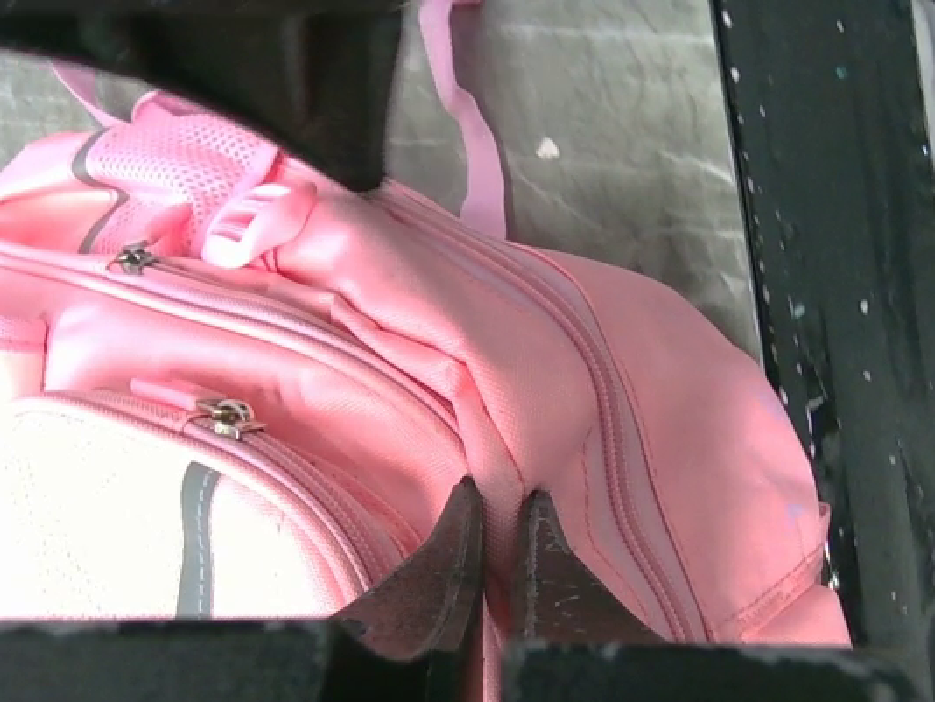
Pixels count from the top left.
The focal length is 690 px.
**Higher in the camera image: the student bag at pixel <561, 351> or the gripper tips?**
In the camera image, the student bag at pixel <561, 351> appears higher than the gripper tips.

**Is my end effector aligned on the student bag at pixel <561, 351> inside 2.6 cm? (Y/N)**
Y

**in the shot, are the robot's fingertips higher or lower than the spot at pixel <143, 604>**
The robot's fingertips are higher in the shot.

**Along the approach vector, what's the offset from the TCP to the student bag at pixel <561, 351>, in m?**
The student bag at pixel <561, 351> is 0.04 m ahead.

